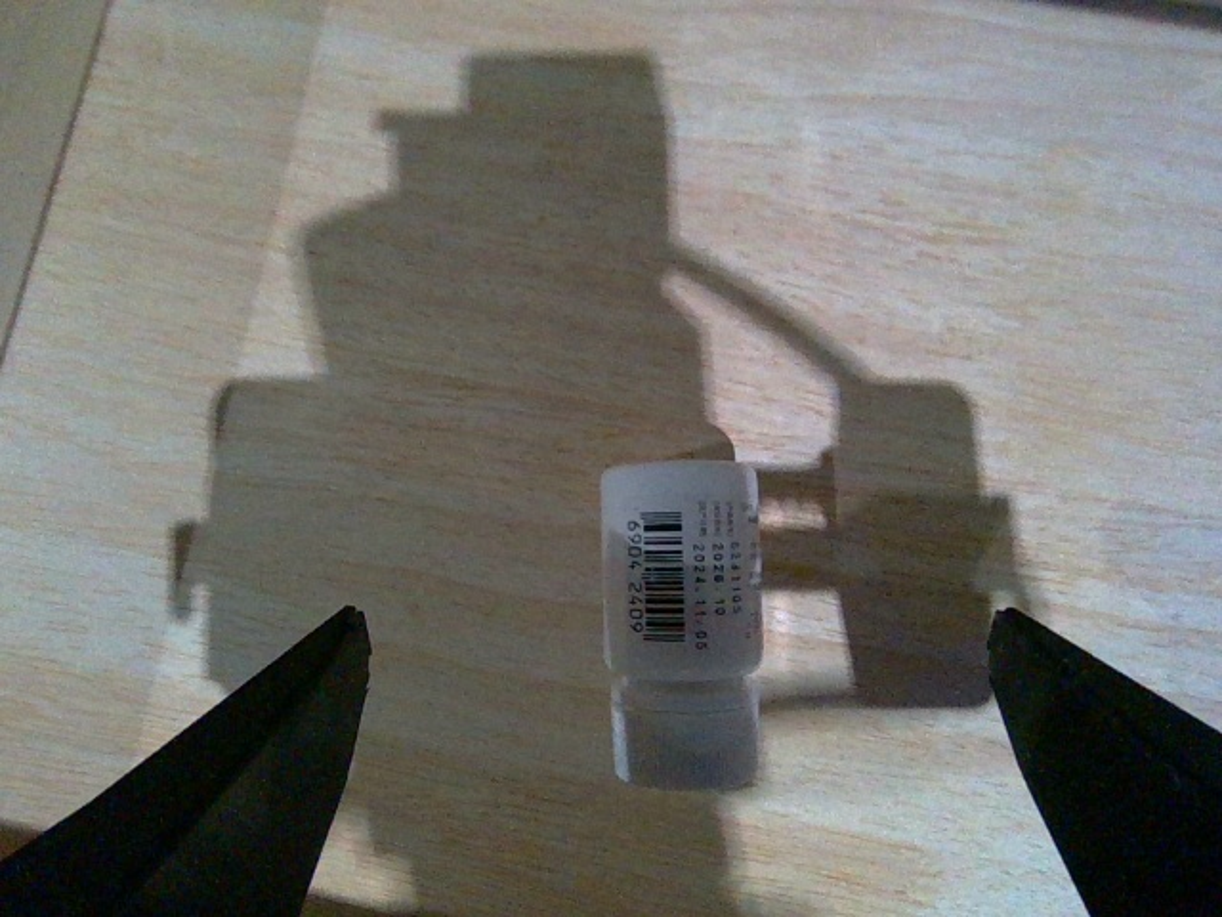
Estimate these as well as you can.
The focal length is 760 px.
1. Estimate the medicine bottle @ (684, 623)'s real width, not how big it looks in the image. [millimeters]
28 mm
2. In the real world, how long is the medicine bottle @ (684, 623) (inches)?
2.2 in
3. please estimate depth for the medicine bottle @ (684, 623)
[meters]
0.129 m
